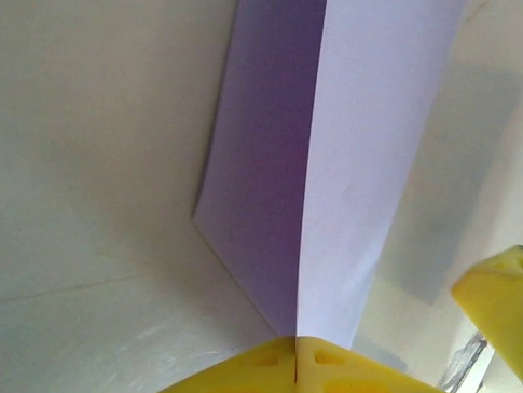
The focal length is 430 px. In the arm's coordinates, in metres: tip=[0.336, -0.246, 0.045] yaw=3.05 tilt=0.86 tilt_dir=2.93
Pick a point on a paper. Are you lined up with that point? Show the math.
Paper: at (365, 137)
Where the gripper would land if lowered straight down: (219, 304)
Gap right in the picture: about 0.058 m
Gap up in the picture: about 0.028 m
Picture right, in the arm's axes = (cos(yaw), sin(yaw)) = (cos(3.05), sin(3.05)) = (-0.996, 0.091)
Picture up, in the arm's axes = (-sin(yaw), cos(yaw)) = (-0.091, -0.996)
Move = gap right * picture right + gap up * picture up = 0.058 * (-0.996, 0.091) + 0.028 * (-0.091, -0.996) = (-0.060, -0.023) m
New position = tip + move = (0.336, -0.246) + (-0.060, -0.023) = (0.276, -0.269) m
Length of the move = sqrt((-0.060)^2 + (-0.023)^2) = 0.064 m
Lined up (within 0.02 m)? 0.064 >= 0.02, so no
